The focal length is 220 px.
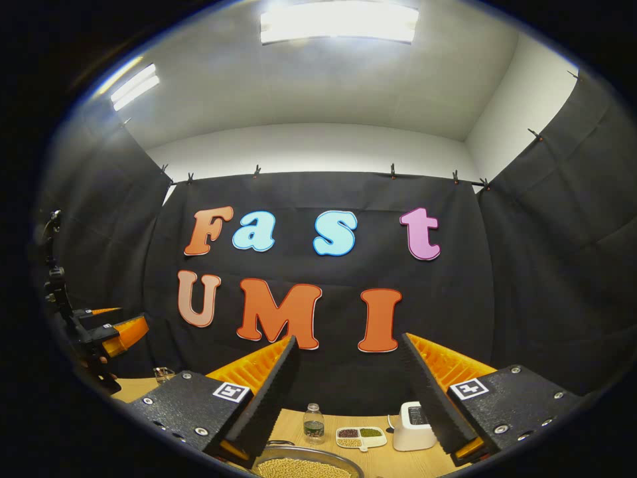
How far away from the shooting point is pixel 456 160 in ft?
5.45

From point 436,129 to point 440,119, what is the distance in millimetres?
187

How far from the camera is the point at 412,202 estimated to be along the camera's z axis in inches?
32.55

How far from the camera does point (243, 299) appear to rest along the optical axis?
744 millimetres

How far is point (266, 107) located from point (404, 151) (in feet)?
5.22

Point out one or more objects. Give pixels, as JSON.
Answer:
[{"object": "pot", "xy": [306, 465]}, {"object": "small clear bottle", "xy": [314, 423]}, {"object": "glass", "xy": [162, 374]}, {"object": "white kitchen scale", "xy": [412, 426]}, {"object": "white divided dish", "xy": [361, 437]}]

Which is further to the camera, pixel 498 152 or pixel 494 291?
pixel 498 152

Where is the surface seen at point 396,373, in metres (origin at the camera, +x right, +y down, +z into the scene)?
(0.258, 0.546, 0.571)

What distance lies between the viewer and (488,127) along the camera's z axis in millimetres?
1223

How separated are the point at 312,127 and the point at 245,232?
5.851ft

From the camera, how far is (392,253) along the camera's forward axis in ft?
2.42

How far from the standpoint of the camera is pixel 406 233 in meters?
0.77

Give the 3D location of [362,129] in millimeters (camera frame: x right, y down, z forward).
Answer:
(430, -1342, 1952)

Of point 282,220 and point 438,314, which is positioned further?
point 282,220

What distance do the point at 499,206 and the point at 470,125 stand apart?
5.590 ft

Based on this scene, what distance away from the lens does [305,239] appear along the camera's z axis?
80.8cm

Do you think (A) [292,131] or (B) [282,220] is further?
(A) [292,131]

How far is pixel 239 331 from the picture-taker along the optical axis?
2.252 feet
